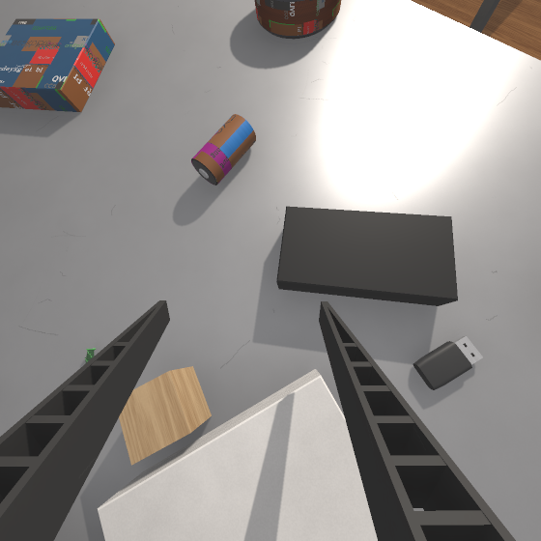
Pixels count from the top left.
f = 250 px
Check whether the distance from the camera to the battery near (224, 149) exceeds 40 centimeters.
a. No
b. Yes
a
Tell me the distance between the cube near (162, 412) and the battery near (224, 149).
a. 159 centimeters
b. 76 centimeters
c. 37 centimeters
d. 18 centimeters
d
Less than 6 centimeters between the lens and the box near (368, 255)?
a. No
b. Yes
a
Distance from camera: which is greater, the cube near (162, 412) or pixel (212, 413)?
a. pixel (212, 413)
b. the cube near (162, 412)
a
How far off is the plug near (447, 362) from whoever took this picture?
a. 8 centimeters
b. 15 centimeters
b
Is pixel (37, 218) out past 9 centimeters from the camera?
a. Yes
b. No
a
